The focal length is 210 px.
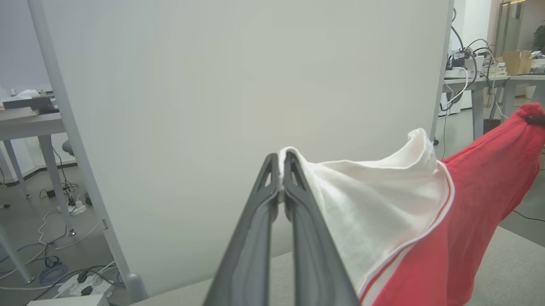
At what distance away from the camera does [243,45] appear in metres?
0.550

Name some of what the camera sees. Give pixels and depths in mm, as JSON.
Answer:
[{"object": "pale partition wall", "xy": [213, 85], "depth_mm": 557}]

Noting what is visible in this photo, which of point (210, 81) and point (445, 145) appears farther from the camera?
point (445, 145)

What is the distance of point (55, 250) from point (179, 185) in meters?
1.173

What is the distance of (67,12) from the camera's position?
1.390 ft

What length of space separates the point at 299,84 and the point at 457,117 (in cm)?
444.9

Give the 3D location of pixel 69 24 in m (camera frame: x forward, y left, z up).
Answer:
(0.432, 0.447, 0.268)

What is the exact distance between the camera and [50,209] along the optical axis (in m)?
1.538

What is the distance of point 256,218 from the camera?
70mm

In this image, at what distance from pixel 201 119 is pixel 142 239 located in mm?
414

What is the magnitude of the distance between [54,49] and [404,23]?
3.182 feet

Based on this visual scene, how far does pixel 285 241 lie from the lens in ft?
2.408

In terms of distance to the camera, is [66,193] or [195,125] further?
[66,193]

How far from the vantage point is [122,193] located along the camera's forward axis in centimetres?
56.8

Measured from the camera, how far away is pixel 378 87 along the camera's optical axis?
2.319ft

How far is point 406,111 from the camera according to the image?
2.535ft

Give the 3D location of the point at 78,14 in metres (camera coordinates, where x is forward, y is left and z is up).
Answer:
(0.432, 0.425, 0.290)

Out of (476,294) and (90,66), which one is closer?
(476,294)
